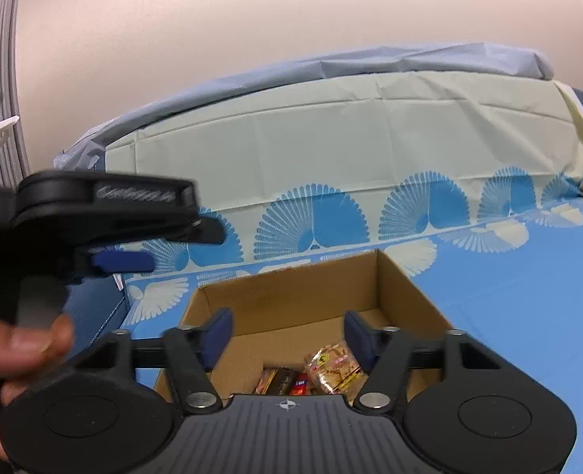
Operator: Between the spot at (239, 212) and the spot at (471, 265), which is nearer the lens? Tell me briefly.
Robot: The spot at (471, 265) sits closer.
Operator: Looking at this photo, what's the depth of the spot at (437, 426) in centimetres? A rough figure will do. Tell me briefly.
Robot: About 4 centimetres from the camera.
Operator: Is the spot at (320, 254) nearer than 30 centimetres to the camera or not?
Robot: No.
Operator: Not the pixel distance, the real one: how far is the spot at (437, 426) from the spot at (390, 199) in centimetres? A rough figure will do. Tell me briefly.
Robot: About 68 centimetres.
